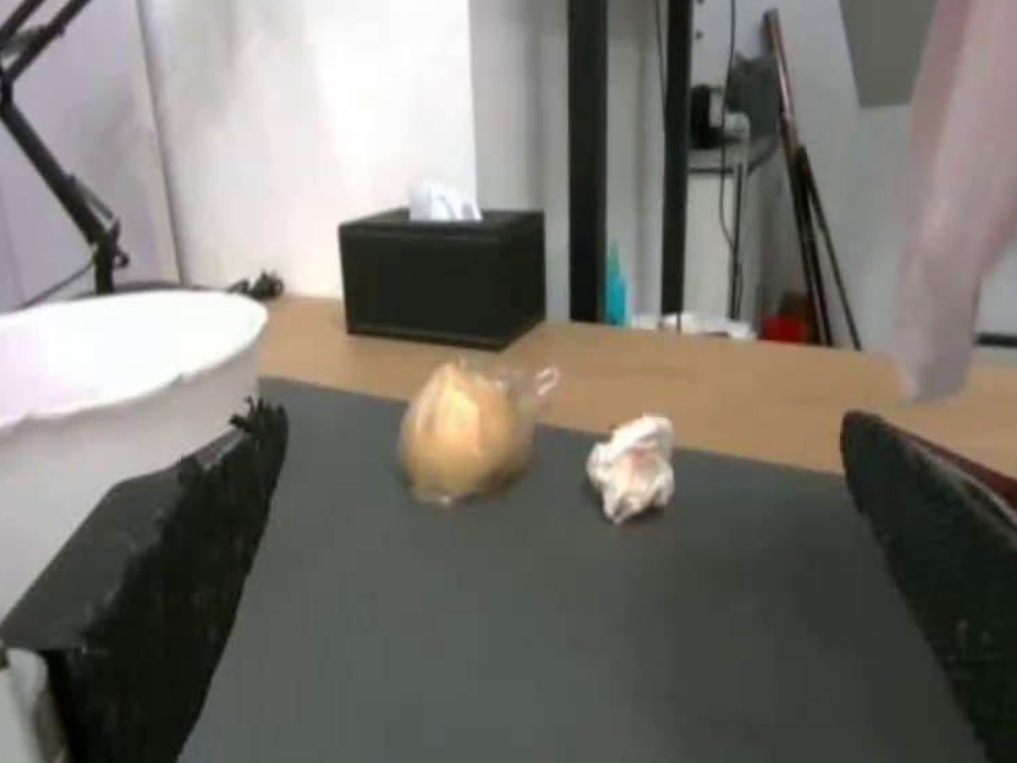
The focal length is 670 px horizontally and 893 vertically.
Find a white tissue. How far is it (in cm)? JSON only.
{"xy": [632, 474], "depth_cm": 40.6}
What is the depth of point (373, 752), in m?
0.277
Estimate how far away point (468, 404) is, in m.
0.432
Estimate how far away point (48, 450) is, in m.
0.303
